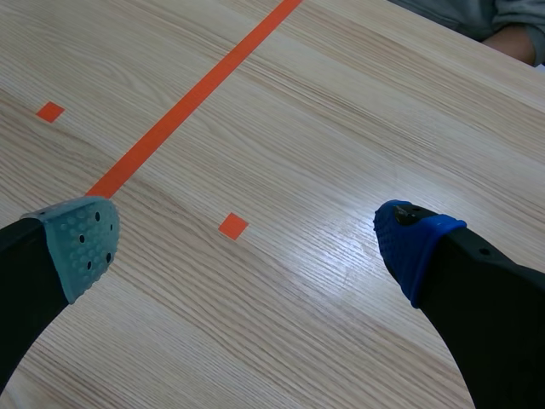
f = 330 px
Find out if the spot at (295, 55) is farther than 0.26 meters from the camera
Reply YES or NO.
YES
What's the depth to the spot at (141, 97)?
I'd estimate 0.349 meters.
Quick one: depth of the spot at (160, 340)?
The depth is 0.255 meters.
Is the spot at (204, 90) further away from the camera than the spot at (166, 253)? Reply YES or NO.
YES
